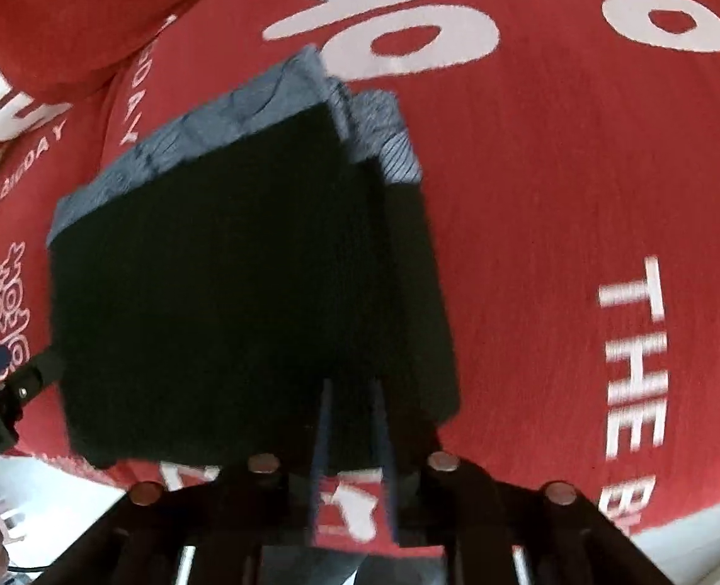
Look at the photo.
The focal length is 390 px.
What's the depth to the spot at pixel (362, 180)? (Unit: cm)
About 15.6 cm.
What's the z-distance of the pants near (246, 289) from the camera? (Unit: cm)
About 15.7 cm.
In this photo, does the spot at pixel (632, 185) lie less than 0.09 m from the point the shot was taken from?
No.
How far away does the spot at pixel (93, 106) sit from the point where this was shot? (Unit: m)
About 0.371 m.
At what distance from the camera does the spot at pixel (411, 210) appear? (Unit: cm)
About 16.8 cm.
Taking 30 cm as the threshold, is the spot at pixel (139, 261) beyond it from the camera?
No.
